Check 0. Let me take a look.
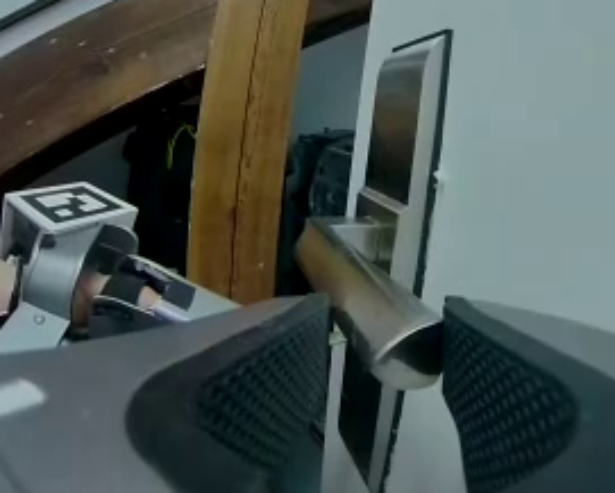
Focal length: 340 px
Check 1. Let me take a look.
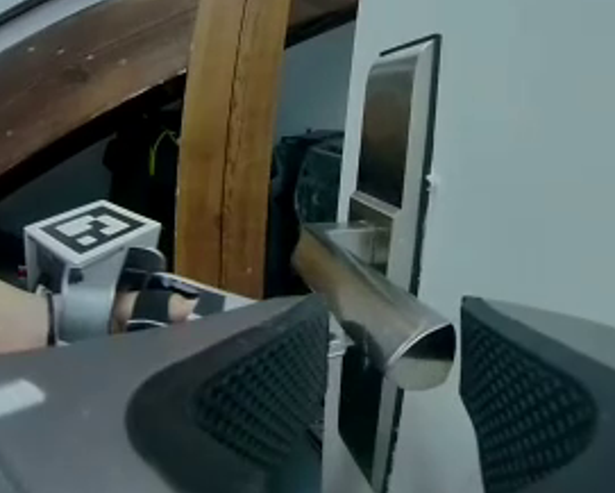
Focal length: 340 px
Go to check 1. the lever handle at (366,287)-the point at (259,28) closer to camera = lever handle at (366,287)
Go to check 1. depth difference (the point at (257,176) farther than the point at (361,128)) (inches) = 14.5
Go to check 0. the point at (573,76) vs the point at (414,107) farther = point at (414,107)
